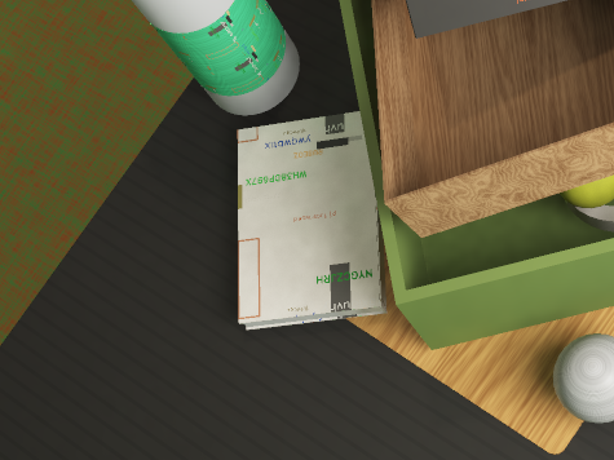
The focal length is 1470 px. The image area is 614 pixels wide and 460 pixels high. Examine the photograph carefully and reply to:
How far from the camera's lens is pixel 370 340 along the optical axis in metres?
1.192

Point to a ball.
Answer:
(597,377)

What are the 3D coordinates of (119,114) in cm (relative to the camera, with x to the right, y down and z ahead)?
(-29.3, -18.1, 231.6)

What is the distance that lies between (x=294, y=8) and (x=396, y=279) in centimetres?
35.5

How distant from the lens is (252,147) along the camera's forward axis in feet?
4.144

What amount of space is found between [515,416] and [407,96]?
26.2 cm

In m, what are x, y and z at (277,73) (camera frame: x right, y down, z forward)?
(-0.025, -0.135, 1.264)

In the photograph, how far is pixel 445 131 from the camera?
3.667 ft

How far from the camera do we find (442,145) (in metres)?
1.113

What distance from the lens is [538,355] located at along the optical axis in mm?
1144

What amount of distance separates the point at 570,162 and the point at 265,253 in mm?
313

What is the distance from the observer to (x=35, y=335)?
4.218 feet

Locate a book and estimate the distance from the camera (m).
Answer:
(308,224), 1.222 m

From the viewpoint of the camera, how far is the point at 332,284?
3.924 ft

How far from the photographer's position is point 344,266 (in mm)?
1199
